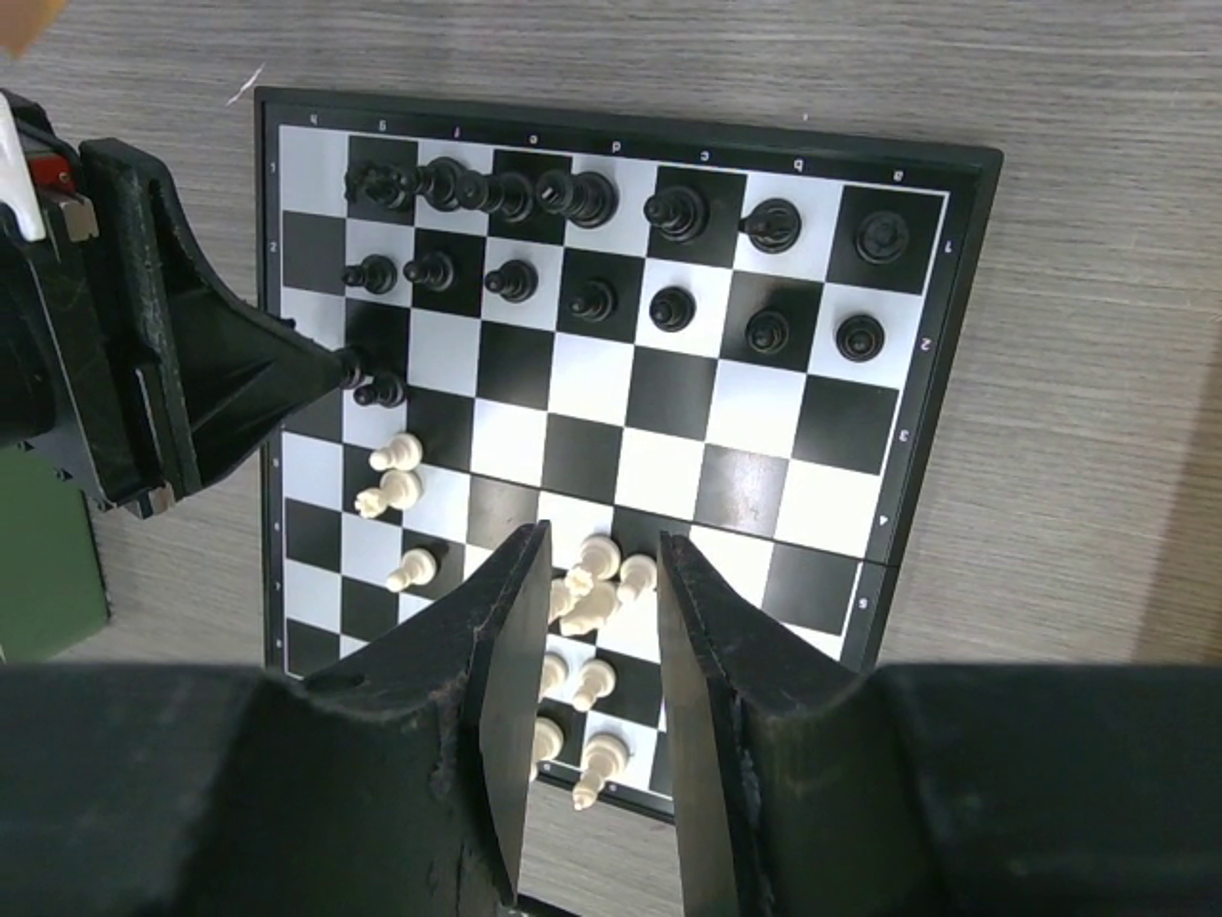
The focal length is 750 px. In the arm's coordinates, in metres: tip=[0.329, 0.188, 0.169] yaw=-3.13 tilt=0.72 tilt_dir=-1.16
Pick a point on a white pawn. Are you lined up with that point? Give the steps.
White pawn: pixel (604, 755)
Where the gripper would land, going straight down: (725, 430)
Error right in the image ≈ -0.046 m
Error up in the image ≈ -0.143 m
Image right, in the arm's axes = (cos(yaw), sin(yaw)) = (cos(-3.13), sin(-3.13)) = (-1.000, -0.012)
Image up, in the arm's axes = (-sin(yaw), cos(yaw)) = (0.012, -1.000)
Move = error right × image right + error up × image up = -0.046 × (-1.000, -0.012) + (-0.143) × (0.012, -1.000) = (0.044, 0.144) m
Target = tip + move = (0.329, 0.188) + (0.044, 0.144) = (0.373, 0.332) m
Length of the move = √(0.044² + 0.144²) = 0.151 m
Lined up (within 0.02 m)? 0.151 ≥ 0.02, so no
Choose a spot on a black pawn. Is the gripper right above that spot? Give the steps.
Black pawn: pixel (516, 281)
Where the gripper would land, going straight down: (725, 430)
Error right in the image ≈ -0.077 m
Error up in the image ≈ 0.053 m
Image right, in the arm's axes = (cos(yaw), sin(yaw)) = (cos(-3.13), sin(-3.13)) = (-1.000, -0.012)
Image up, in the arm's axes = (-sin(yaw), cos(yaw)) = (0.012, -1.000)
Move = error right × image right + error up × image up = -0.077 × (-1.000, -0.012) + 0.053 × (0.012, -1.000) = (0.078, -0.052) m
Target = tip + move = (0.329, 0.188) + (0.078, -0.052) = (0.407, 0.136) m
Length of the move = √(0.078² + (-0.052)²) = 0.094 m
Lined up (within 0.02 m)? 0.094 ≥ 0.02, so no
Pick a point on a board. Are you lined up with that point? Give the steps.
Board: pixel (621, 428)
Where the gripper would land, going straight down: (725, 430)
Error right in the image ≈ -0.040 m
Error up in the image ≈ -0.002 m
Image right, in the arm's axes = (cos(yaw), sin(yaw)) = (cos(-3.13), sin(-3.13)) = (-1.000, -0.012)
Image up, in the arm's axes = (-sin(yaw), cos(yaw)) = (0.012, -1.000)
Move = error right × image right + error up × image up = -0.040 × (-1.000, -0.012) + (-0.002) × (0.012, -1.000) = (0.040, 0.002) m
Target = tip + move = (0.329, 0.188) + (0.040, 0.002) = (0.369, 0.190) m
Length of the move = √(0.040² + 0.002²) = 0.040 m
Lined up (within 0.02 m)? 0.040 ≥ 0.02, so no
